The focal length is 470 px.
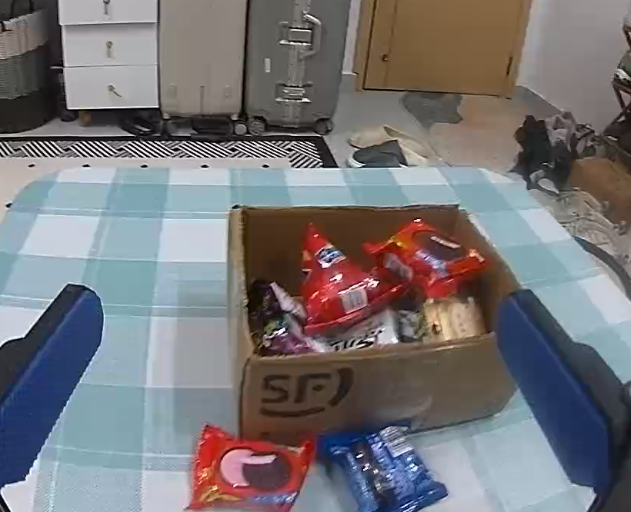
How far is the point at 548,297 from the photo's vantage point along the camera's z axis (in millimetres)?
473

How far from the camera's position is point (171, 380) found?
36.0 cm

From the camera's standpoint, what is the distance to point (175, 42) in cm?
143.8

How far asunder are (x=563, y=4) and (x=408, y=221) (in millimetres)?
2266

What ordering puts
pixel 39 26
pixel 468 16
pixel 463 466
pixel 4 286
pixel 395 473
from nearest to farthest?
pixel 395 473 < pixel 463 466 < pixel 4 286 < pixel 39 26 < pixel 468 16

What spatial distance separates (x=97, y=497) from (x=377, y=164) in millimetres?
1339

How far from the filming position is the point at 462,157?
1.72 m

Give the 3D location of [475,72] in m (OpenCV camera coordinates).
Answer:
(0.866, -0.940, 2.282)

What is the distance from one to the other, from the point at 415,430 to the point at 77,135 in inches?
63.95

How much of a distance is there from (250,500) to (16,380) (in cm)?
23.8

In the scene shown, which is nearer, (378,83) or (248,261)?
(248,261)

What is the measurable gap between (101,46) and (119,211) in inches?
47.29

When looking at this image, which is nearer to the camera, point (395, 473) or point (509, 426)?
point (395, 473)

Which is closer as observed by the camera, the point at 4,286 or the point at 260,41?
the point at 4,286

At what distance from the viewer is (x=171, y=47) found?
1.45 metres

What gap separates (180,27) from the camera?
1.41 m

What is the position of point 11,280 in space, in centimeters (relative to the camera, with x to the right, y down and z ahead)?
(-29.7, 3.9, 40.3)

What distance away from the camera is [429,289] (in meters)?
0.33

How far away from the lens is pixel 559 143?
168.5cm

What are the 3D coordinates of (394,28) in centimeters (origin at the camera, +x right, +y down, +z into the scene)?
(38.6, -106.5, 204.1)

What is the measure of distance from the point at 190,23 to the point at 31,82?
65.9 cm

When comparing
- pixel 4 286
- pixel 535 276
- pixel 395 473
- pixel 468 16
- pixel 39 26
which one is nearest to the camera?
pixel 395 473

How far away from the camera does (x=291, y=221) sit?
1.262 feet
